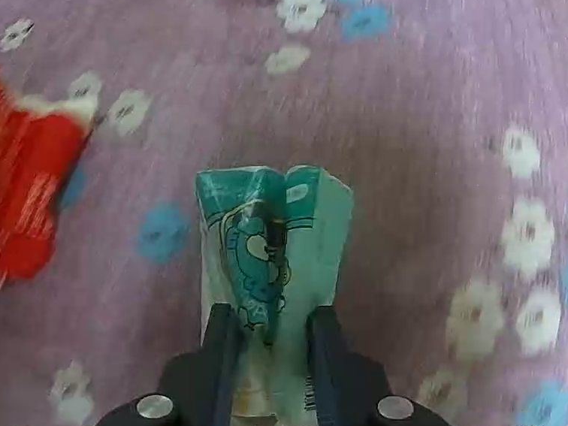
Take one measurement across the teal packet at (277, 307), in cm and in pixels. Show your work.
True size: about 7.4 cm
Edges: (273, 169), (281, 425)
Size in the image = sqrt((281 - 273)^2 + (425 - 169)^2) = 256 px
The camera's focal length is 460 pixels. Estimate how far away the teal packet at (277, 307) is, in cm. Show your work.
Depth = focal length * true size / size in the image = 460 * 7.4 / 256 = 13.3 cm
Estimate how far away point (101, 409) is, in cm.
14.2
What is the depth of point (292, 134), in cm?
17.6
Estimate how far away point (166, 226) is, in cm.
16.7
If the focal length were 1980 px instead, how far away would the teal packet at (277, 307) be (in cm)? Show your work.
Depth = focal length * true size / size in the image = 1980 * 7.4 / 256 = 57.2 cm
